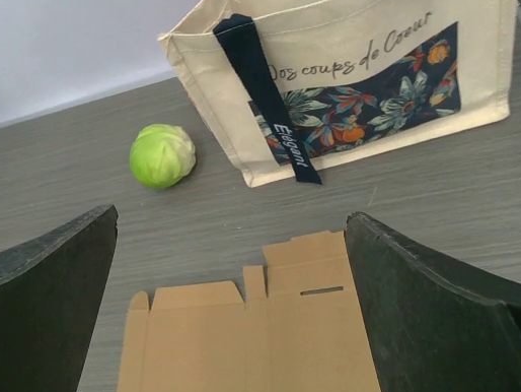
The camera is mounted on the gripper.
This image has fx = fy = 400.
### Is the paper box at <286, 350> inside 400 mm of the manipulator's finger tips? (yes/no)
Yes.

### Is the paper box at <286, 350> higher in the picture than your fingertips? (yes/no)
No.

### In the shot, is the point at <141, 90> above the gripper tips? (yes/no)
Yes.

